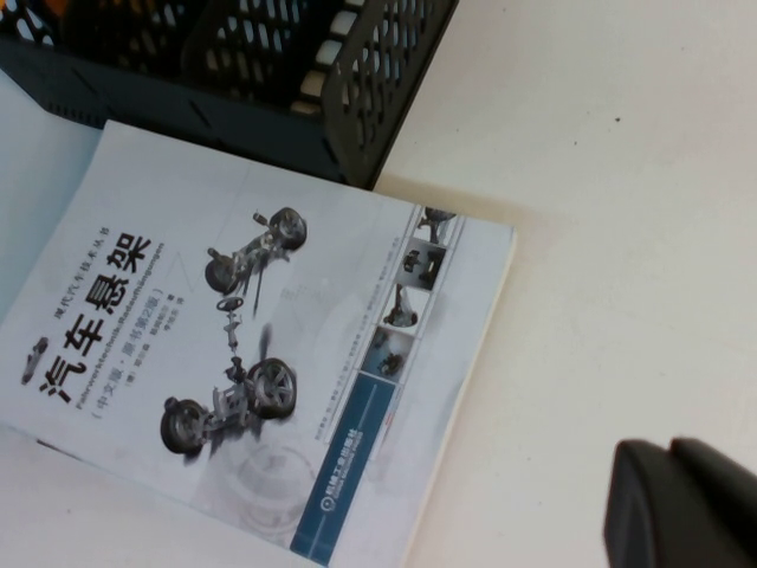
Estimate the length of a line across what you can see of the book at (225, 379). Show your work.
Real size ≈ 19.5 cm
Edges: (182, 501), (298, 174)
Apparent size = √((298 − 182)² + (501 − 174)²) = 347 px
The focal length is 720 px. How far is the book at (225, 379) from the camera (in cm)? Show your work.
Depth = focal length × real size / apparent size = 720 × 19.5 / 347 = 40.5 cm
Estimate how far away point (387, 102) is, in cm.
42.7
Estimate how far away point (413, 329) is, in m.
0.38
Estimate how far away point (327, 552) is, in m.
0.35
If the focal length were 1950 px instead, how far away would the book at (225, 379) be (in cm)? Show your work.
Depth = focal length × real size / apparent size = 1950 × 19.5 / 347 = 109.6 cm
